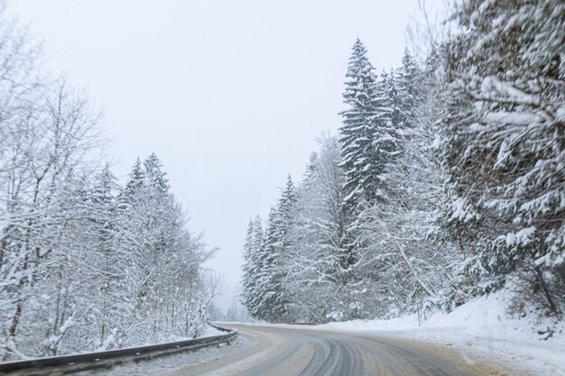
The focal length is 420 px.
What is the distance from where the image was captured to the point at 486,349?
1093 centimetres

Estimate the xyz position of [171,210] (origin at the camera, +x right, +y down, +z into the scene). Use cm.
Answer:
(-797, 163, 3020)

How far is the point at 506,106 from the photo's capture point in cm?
766

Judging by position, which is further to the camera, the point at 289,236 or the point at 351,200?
the point at 289,236

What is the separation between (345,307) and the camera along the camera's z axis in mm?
31875

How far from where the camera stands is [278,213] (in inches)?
1822

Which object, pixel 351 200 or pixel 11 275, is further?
pixel 351 200

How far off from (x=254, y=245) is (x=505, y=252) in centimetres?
4721

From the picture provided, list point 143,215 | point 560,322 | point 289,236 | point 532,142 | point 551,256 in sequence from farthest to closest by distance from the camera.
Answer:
1. point 289,236
2. point 143,215
3. point 560,322
4. point 551,256
5. point 532,142

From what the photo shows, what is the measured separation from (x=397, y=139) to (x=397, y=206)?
4.99 m

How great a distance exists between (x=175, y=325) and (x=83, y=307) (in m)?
9.71

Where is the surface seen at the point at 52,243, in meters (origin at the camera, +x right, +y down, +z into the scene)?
(-5.87, 1.43, 10.71)

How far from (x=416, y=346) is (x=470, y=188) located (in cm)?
565

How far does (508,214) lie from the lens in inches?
403

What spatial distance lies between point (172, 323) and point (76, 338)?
848cm

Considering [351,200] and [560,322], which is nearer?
[560,322]

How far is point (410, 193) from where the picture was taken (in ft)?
79.2

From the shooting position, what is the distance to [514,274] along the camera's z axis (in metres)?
13.9

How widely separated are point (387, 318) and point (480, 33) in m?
23.3

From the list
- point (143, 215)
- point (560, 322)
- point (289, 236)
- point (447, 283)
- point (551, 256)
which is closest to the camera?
point (551, 256)

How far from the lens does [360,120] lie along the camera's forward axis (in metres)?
31.4

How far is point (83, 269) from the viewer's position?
42.1 ft

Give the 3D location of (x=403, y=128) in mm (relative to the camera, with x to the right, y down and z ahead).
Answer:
(8999, -4416, 31062)
